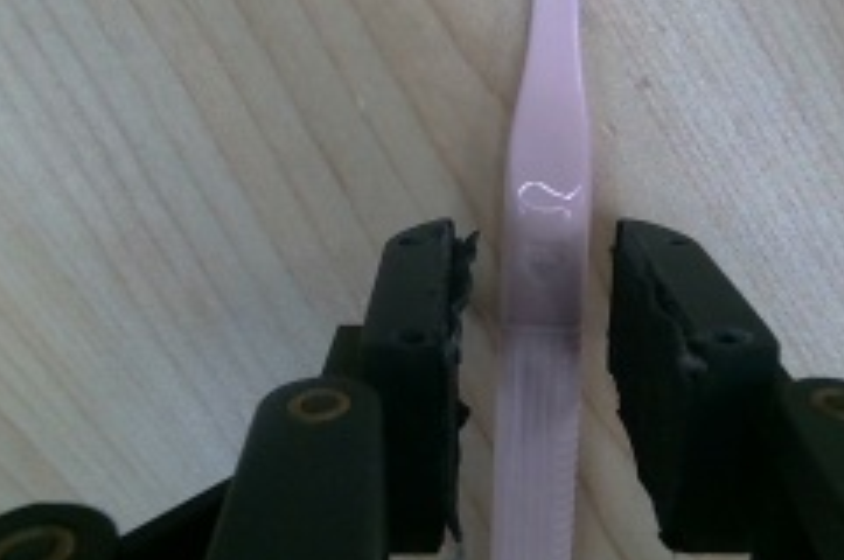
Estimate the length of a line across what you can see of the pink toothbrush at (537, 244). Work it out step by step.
Physical size: about 1.2 cm
Edges: (502, 243), (586, 247)
Size in pixels = sqrt((586 - 502)^2 + (247 - 243)^2) = 84 px
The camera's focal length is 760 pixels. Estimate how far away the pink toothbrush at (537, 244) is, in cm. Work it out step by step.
Depth = focal length * physical size / size in pixels = 760 * 1.2 / 84 = 10.9 cm
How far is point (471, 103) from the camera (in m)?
0.11
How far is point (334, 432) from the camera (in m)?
0.07
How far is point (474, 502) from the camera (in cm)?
12.3
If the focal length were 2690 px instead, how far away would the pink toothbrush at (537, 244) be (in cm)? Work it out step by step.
Depth = focal length * physical size / size in pixels = 2690 * 1.2 / 84 = 38.4 cm
